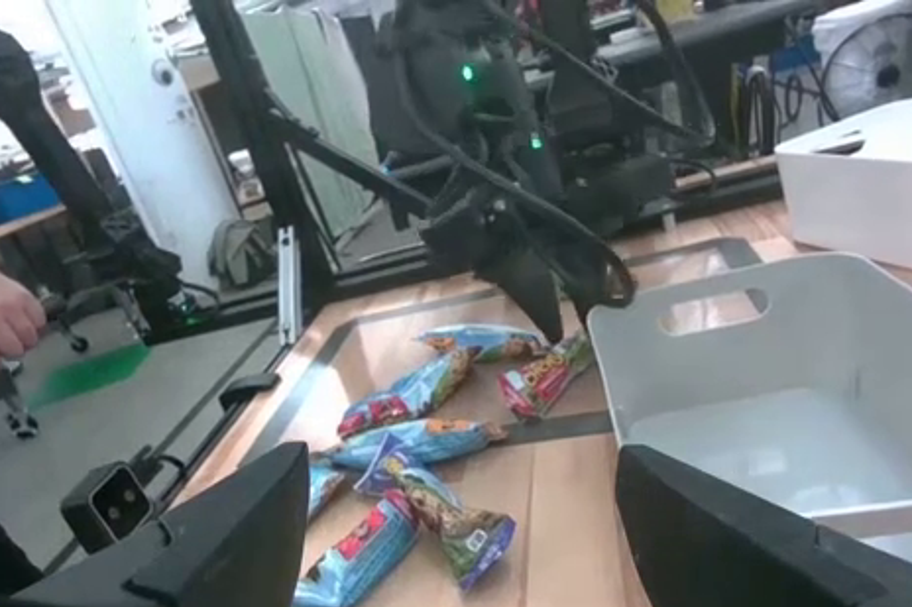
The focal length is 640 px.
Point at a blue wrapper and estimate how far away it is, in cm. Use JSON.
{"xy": [356, 562], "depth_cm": 32.2}
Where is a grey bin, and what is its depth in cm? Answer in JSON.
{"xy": [846, 403], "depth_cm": 34.7}
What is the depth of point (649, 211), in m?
0.70
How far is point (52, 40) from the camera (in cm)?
351.2
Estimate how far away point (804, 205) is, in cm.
52.2
